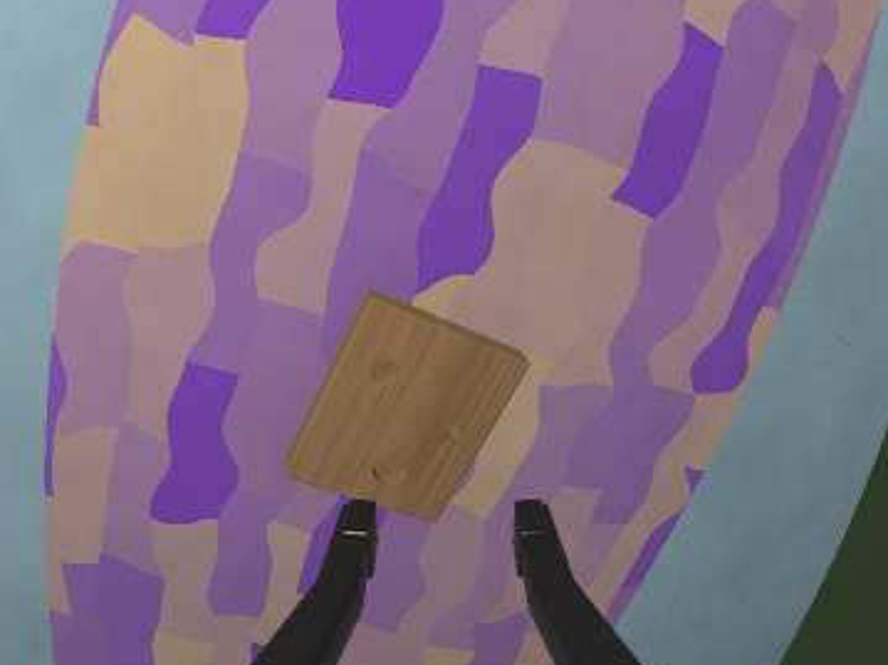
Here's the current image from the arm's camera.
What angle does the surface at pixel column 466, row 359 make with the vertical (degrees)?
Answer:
90
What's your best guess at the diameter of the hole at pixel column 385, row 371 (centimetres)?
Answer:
0.7
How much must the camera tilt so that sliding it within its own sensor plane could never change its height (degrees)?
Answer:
25
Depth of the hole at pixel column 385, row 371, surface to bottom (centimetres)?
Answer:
0.3
